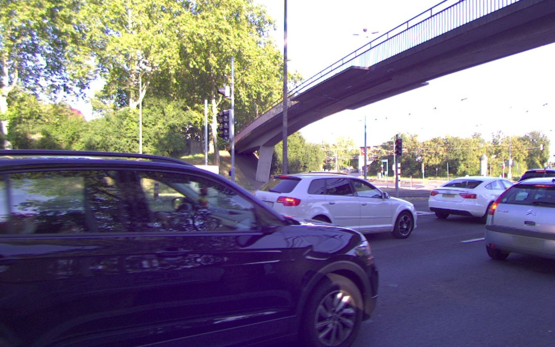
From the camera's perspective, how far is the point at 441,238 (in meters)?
8.90

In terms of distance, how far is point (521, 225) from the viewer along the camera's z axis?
6.13m

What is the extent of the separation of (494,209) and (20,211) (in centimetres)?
668

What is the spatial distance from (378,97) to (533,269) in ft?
72.9

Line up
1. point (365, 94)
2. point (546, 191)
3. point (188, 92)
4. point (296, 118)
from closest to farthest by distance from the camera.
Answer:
point (546, 191), point (365, 94), point (296, 118), point (188, 92)

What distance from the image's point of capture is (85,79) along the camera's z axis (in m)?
41.4

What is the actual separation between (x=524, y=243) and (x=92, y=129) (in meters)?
37.5

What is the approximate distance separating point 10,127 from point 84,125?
573 centimetres

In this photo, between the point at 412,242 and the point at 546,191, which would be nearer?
the point at 546,191

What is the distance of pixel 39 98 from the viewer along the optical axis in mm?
36392

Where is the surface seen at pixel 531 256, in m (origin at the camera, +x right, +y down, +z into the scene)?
(3.97, 1.25, 6.00)

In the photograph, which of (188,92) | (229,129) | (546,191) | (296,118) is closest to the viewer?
(546,191)

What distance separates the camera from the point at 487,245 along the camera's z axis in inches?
260

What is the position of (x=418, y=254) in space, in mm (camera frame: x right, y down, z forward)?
(2711, 1491, 7422)

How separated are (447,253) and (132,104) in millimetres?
37216

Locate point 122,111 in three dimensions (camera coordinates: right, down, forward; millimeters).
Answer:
(-14648, -5670, 37386)

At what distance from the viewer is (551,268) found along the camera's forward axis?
6235 millimetres

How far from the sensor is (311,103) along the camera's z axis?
95.7ft

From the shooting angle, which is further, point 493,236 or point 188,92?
point 188,92

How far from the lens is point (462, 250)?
7.69 meters

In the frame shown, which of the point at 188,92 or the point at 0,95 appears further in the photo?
the point at 188,92

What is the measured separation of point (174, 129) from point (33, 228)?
3833 cm

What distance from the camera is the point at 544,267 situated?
20.7 ft
